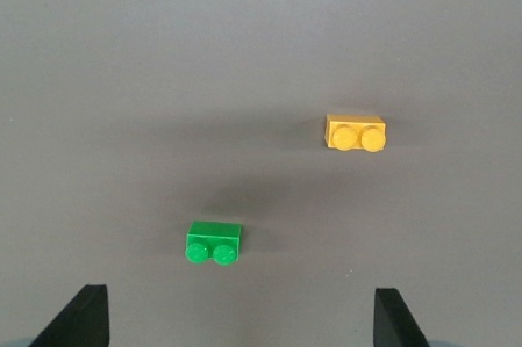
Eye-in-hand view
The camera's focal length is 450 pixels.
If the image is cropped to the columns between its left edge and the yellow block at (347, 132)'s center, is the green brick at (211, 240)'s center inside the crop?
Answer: yes
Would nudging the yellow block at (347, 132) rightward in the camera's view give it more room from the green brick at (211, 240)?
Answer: yes
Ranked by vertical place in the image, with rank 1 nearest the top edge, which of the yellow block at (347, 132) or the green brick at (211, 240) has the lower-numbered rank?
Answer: the yellow block
